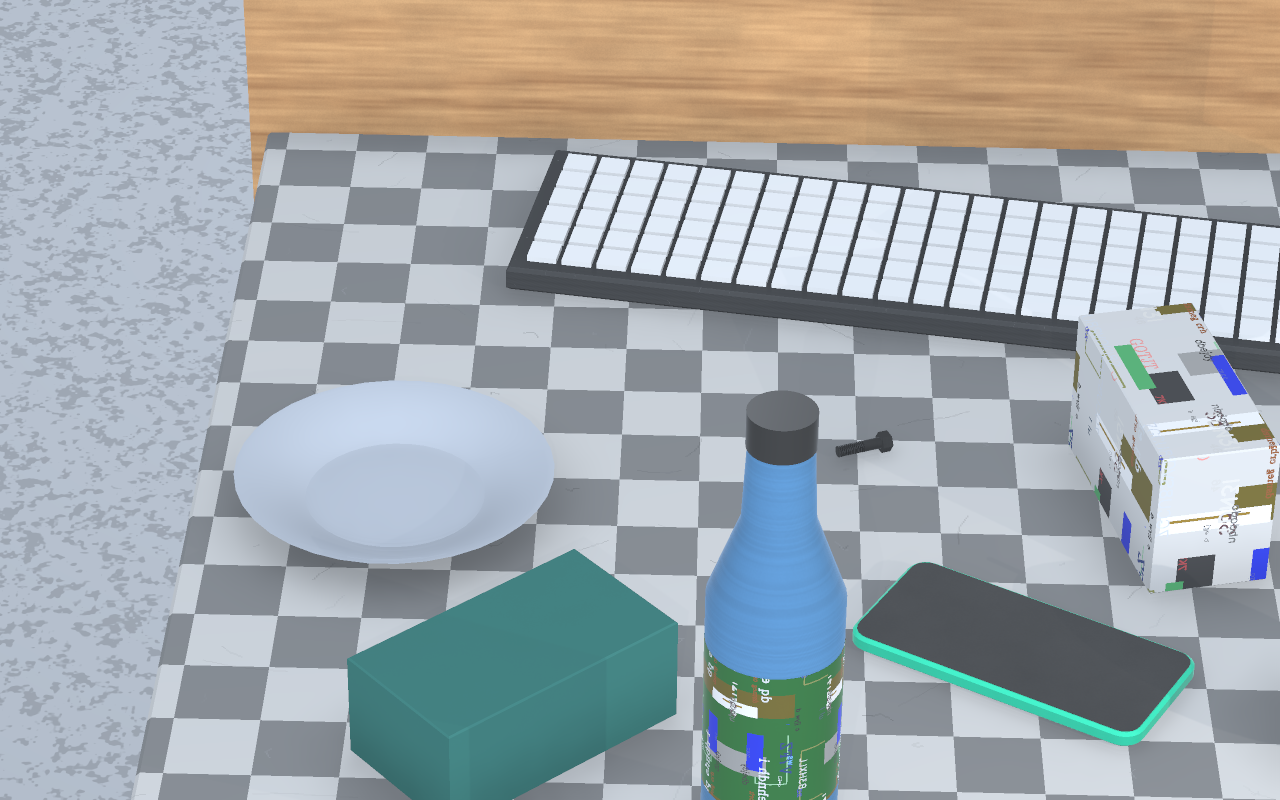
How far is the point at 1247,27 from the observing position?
7.283 ft

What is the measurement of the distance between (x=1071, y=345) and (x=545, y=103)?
14.04 inches

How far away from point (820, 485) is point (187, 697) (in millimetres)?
347

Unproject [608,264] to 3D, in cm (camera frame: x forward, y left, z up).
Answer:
(212.7, 1.7, 7.2)

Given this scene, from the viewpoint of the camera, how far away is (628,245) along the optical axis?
2.14 m

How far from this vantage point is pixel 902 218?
2169 millimetres

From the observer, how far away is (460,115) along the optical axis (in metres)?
2.27

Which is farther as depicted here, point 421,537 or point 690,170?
point 690,170

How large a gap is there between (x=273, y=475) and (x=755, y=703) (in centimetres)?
38.2

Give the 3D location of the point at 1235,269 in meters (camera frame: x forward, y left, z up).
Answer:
(2.129, -0.319, 0.070)

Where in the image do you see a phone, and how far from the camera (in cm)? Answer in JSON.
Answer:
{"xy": [1024, 653], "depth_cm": 186.2}

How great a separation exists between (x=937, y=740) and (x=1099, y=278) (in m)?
0.39

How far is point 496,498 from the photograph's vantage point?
196.3 centimetres

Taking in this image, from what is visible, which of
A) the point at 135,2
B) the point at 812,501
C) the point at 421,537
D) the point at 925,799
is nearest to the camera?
the point at 812,501

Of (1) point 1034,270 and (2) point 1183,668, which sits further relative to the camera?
(1) point 1034,270

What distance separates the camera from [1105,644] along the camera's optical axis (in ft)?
6.13

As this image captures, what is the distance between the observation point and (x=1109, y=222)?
2.17m

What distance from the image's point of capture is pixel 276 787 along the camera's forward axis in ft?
5.87

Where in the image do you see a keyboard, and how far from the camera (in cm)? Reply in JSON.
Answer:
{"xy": [889, 255], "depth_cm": 213.7}
